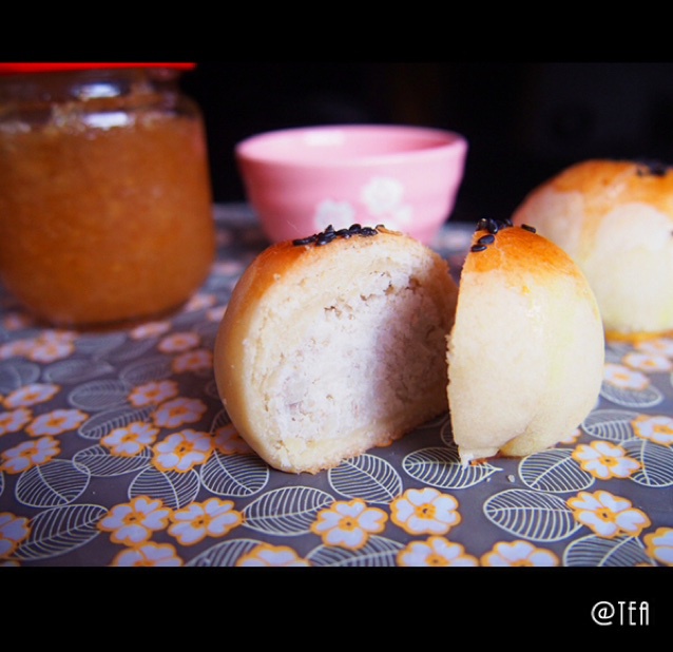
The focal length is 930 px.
estimated width of the baked pastry bun at (334,345) ... 58 millimeters.
